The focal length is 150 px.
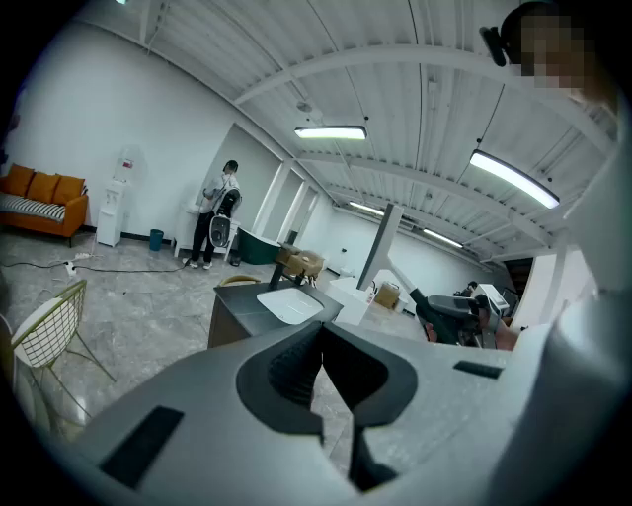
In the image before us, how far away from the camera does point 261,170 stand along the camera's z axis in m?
2.926

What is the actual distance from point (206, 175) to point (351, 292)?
3.079 m

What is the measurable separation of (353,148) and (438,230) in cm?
340.1

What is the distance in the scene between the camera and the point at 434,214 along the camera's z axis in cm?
309.4

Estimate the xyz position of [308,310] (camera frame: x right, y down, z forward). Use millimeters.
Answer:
(-54, 392, 913)

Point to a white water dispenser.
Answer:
(113, 203)

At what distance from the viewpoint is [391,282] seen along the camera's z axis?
4636 mm

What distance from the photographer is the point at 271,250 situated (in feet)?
10.577

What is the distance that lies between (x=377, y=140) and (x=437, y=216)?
256.1 cm

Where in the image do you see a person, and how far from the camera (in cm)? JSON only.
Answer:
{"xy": [204, 229], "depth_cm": 177.8}

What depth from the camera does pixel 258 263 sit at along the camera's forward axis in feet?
10.107

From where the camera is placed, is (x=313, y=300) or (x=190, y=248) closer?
(x=313, y=300)

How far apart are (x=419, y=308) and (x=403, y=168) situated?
8.686ft

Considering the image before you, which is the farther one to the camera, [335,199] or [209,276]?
[335,199]

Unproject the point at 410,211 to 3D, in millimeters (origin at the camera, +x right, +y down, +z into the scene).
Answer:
(2391, -964, 3412)

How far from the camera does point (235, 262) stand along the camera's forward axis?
2517mm

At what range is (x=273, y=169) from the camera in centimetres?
316.7

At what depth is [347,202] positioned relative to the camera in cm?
487.4

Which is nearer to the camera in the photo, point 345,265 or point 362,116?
point 362,116
